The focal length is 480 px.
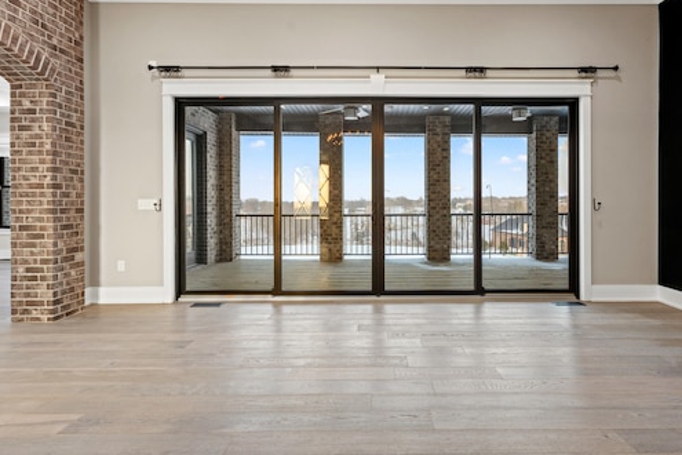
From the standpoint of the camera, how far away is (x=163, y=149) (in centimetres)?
519

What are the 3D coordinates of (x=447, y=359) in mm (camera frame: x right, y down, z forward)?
(718, 881, 3216)

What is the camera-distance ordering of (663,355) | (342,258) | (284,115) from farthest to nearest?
1. (342,258)
2. (284,115)
3. (663,355)

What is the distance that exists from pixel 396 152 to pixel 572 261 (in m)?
3.28

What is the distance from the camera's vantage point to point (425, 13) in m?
4.95

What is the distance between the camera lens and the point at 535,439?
212 cm

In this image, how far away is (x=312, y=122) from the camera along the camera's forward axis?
6.10 meters

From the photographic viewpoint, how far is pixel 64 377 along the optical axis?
3.09 meters

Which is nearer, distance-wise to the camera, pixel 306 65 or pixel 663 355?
pixel 663 355

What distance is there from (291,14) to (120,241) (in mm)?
3003

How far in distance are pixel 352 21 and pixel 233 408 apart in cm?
402

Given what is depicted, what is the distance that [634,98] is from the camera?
4.84m

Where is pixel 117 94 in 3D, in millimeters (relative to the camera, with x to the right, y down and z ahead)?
(-2339, -1407, 5178)

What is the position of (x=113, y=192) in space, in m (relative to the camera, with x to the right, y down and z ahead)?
(-2.39, -0.38, 5.23)

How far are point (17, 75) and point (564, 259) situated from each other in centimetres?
852

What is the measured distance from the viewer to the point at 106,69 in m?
5.16

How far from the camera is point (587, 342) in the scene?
11.5ft

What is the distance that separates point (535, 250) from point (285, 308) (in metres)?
6.15

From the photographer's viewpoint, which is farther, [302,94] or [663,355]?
[302,94]

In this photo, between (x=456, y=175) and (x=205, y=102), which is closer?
(x=205, y=102)

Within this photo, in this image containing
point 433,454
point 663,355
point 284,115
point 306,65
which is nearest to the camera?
point 433,454

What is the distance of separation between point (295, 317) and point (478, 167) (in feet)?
8.32

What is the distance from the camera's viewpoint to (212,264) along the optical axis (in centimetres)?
860
